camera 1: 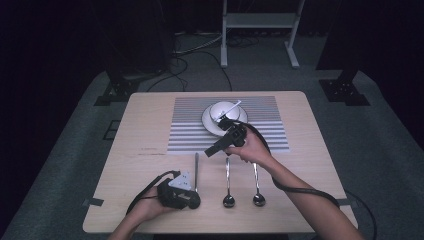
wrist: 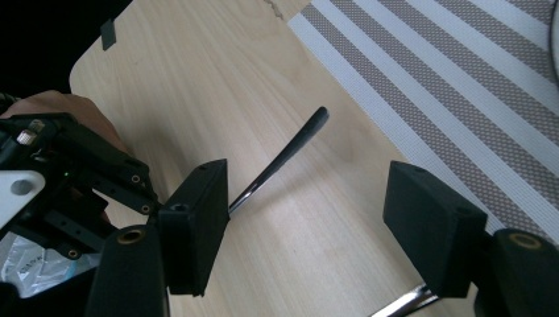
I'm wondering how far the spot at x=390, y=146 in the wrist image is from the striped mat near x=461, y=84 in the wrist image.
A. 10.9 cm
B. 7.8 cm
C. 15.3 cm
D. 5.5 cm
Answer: D.
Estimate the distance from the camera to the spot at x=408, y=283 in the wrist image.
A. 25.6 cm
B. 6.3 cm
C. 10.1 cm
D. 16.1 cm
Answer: D.
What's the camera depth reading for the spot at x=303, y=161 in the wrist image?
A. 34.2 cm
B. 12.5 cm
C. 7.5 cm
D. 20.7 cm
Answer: D.
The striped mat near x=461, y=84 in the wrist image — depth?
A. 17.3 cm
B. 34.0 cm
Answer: A.
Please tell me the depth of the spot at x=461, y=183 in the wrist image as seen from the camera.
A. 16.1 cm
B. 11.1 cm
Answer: A.
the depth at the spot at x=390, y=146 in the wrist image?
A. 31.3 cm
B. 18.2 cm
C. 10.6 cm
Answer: B.
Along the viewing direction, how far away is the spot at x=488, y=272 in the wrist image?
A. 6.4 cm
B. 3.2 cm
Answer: A.
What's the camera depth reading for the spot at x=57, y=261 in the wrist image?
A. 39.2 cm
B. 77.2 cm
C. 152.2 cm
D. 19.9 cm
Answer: D.
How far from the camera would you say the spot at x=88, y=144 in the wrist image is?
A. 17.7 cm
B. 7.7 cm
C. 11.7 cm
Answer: A.
